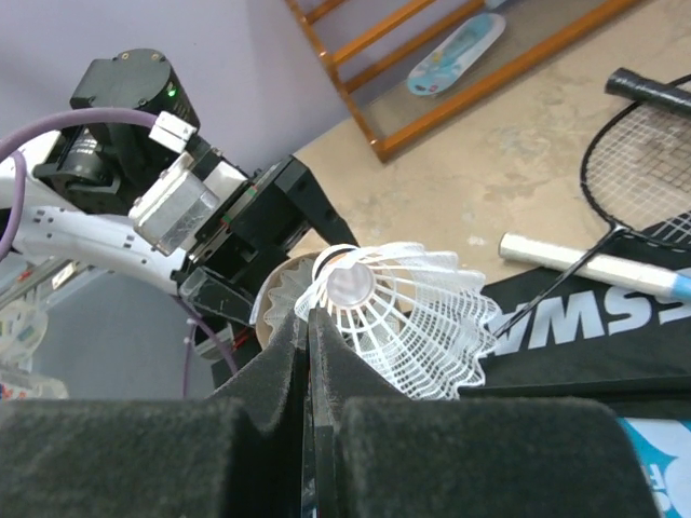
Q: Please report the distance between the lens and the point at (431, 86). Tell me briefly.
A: 69.3 cm, roughly.
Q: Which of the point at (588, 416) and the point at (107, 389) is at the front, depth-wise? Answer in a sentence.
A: The point at (588, 416) is nearer.
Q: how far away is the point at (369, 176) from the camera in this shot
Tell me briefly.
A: Roughly 69.3 cm.
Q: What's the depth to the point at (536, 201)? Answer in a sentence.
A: I'd estimate 56.3 cm.
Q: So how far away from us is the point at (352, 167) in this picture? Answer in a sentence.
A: The point at (352, 167) sits about 71.6 cm away.
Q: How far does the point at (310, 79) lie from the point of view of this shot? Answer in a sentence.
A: The camera is 75.5 cm from the point at (310, 79).
